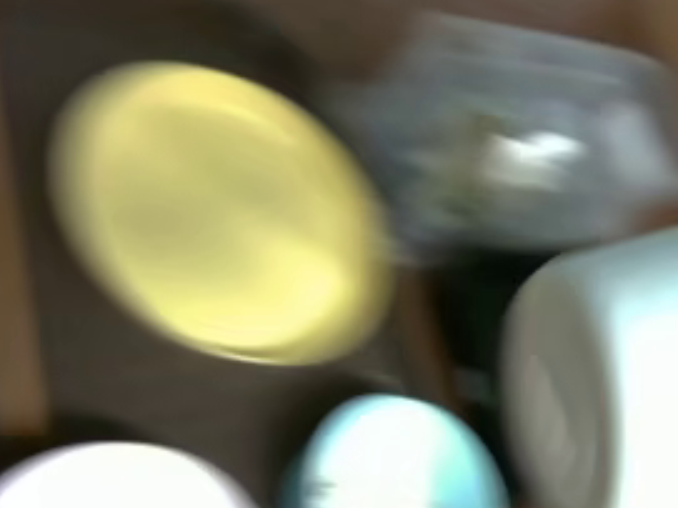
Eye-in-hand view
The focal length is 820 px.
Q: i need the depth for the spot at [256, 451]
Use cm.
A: The camera is 44.8 centimetres from the spot at [256, 451].
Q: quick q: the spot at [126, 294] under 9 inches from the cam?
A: no
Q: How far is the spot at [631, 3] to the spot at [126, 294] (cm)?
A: ~81.7 centimetres
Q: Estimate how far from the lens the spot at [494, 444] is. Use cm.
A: The depth is 52.7 centimetres.
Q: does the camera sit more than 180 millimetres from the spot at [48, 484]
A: yes
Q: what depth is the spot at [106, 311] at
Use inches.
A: 17.3 inches from the camera.
